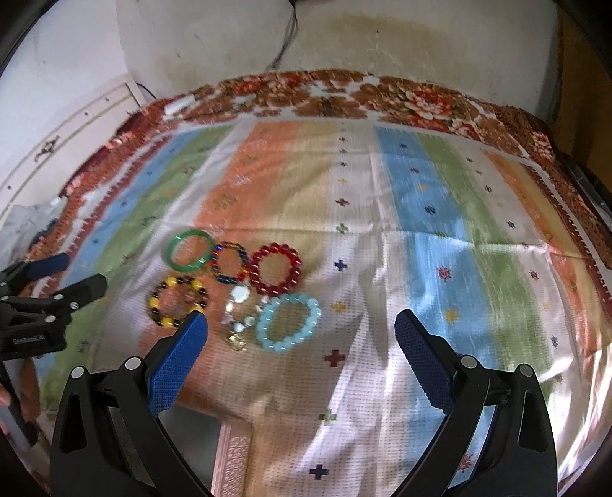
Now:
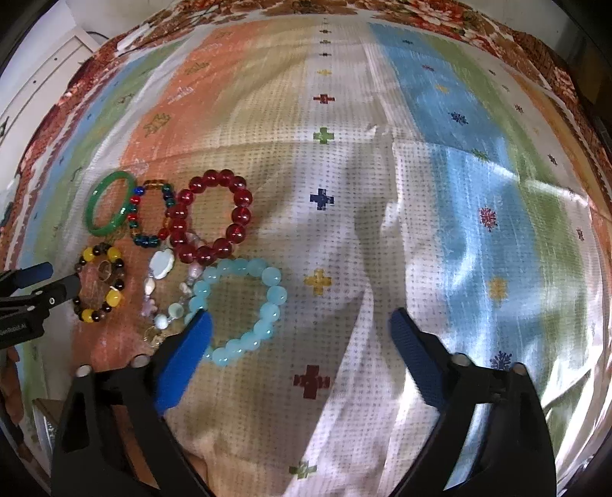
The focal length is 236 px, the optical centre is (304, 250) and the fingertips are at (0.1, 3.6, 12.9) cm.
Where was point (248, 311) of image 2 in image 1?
[297, 323]
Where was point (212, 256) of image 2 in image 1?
[278, 292]
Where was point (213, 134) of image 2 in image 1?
[272, 219]
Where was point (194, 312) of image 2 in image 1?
[263, 322]
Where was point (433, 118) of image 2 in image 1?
[411, 212]
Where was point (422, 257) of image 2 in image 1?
[397, 295]
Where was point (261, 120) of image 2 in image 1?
[304, 215]
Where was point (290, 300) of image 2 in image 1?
[322, 316]
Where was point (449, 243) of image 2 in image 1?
[414, 288]
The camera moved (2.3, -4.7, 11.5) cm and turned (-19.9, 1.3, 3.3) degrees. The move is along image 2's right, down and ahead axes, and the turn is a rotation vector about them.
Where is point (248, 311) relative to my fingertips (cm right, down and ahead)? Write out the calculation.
Same point in image 1: (297, 323)
Lens distortion: small
With the camera's turn undone = (297, 323) rotated by (19.9, -1.3, -3.3) degrees = (294, 239)
Parallax in y = 239 - 311 = -72 px
Pixels from centre = 239 - 250 = -11 px
Depth = (focal length × move down - pixels from centre × move ahead) / parallax = (236 × (-4.7) - (-11) × 11.5) / (-72) = (-1109.2 - (-126.5)) / (-72) = -982.7 / (-72) = 13.6 cm
Right of the camera ≈ -3.4 cm
Down from the camera ≈ 3.7 cm
Offset = (right, down, depth) - fingertips = (-3.4, 3.7, 13.6) - (0.1, 3.6, 12.9) = (-3.5, 0.1, 0.7) cm
Would the fingertips close on that exact spot? maybe
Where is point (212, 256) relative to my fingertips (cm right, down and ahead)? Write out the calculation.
Same point in image 1: (278, 292)
Lens distortion: small
With the camera's turn undone = (278, 292) rotated by (19.9, -1.3, -3.3) degrees = (273, 211)
Parallax in x = 273 - 212 = 61 px
Pixels from centre = 273 - 304 = -31 px
Depth = (focal length × move right - pixels from centre × move ahead) / parallax = (236 × 2.3 - (-31) × 11.5) / 61 = (542.8 - (-356.5)) / 61 = 899.3 / 61 = 14.7 cm
Right of the camera ≈ -6.1 cm
Down from the camera ≈ 0.4 cm
Offset = (right, down, depth) - fingertips = (-6.1, 0.4, 14.7) - (0.1, 3.6, 12.9) = (-6.2, -3.2, 1.8) cm
Would the fingertips close on that exact spot? no
